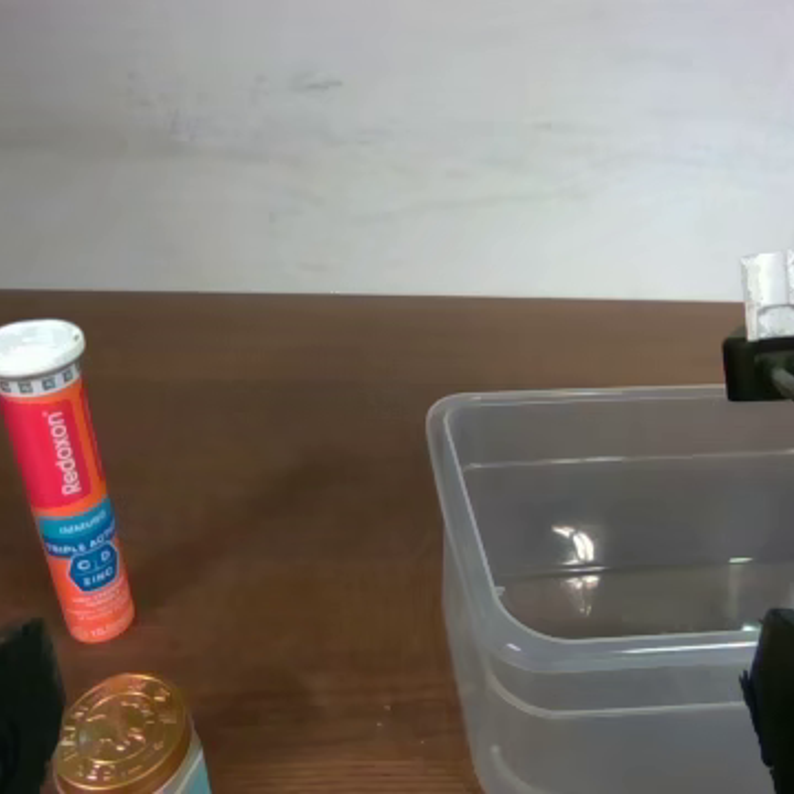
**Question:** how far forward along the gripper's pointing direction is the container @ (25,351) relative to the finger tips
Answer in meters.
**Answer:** 0.149

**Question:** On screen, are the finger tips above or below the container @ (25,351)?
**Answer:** below

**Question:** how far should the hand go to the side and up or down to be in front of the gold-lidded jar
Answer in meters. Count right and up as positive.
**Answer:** (-0.082, -0.110)

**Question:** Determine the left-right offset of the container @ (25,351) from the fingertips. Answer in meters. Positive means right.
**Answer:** -0.129

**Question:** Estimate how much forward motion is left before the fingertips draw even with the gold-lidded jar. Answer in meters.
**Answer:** 0.069

